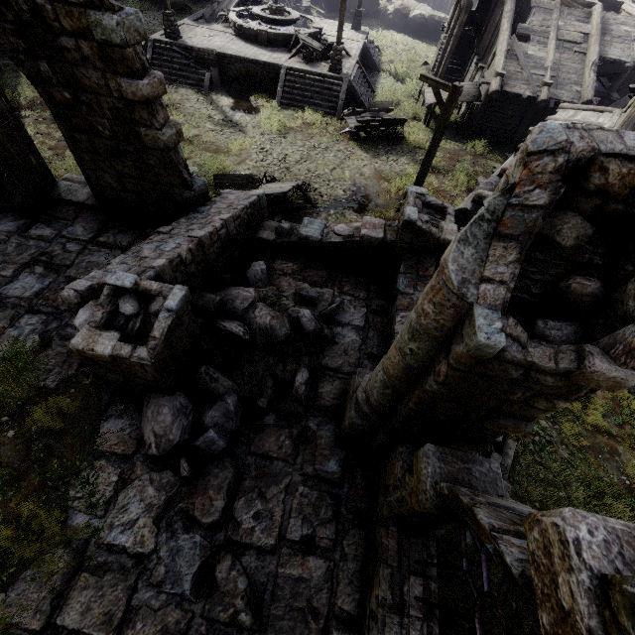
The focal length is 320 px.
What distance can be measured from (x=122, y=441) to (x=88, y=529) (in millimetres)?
1339

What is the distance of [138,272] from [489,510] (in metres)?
6.51

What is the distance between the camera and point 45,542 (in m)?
4.75

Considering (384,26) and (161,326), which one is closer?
(161,326)

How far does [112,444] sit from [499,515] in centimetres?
610

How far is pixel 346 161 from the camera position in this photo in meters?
16.0

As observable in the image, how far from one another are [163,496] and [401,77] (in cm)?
2916

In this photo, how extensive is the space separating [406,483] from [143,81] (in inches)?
339

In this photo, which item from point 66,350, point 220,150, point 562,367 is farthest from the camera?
point 220,150

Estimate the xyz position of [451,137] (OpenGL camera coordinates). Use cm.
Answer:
(803, 1075, -1895)

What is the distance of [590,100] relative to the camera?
1645 cm

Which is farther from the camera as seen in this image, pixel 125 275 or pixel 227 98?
pixel 227 98

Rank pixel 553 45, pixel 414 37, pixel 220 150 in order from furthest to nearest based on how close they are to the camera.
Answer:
pixel 414 37 > pixel 553 45 > pixel 220 150

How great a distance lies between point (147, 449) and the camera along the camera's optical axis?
5.56m

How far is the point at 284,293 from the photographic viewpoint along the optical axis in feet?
26.9

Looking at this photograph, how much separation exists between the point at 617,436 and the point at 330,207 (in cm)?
1186

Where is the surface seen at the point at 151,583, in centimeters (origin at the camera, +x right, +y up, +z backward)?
(-247, -396, -472)

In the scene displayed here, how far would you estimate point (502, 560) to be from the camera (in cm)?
222

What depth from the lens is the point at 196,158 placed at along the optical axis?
577 inches

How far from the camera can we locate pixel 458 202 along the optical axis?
1490 cm

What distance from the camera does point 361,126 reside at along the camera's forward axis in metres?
16.7

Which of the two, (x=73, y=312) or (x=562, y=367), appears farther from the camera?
(x=73, y=312)

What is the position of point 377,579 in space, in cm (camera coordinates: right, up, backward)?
(85, -370, -447)
